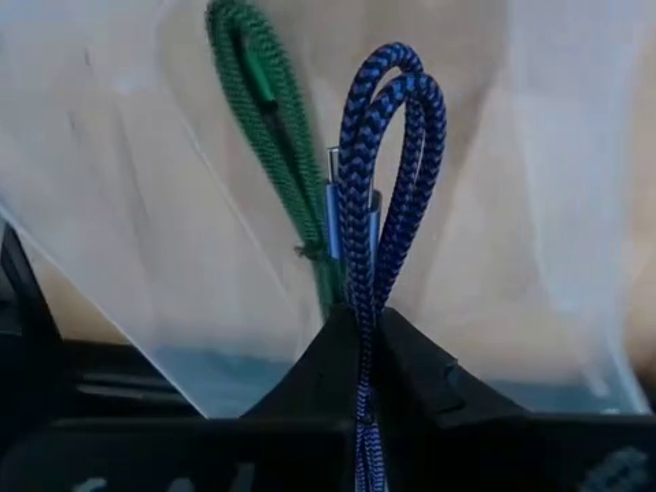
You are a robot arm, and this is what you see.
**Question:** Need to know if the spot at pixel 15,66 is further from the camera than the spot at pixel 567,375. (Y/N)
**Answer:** N.

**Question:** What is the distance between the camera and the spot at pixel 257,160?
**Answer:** In this image, the depth of the spot at pixel 257,160 is roughly 17 cm.

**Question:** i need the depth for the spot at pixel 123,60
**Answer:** Looking through the camera, the spot at pixel 123,60 is about 15 cm away.

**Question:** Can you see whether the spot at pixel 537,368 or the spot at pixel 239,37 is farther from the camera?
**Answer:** Depth comparison of the spot at pixel 537,368 and the spot at pixel 239,37: the farther is the spot at pixel 537,368.

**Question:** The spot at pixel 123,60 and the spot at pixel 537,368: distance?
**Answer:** Measured point to point, the spot at pixel 123,60 and the spot at pixel 537,368 are 25 cm apart.

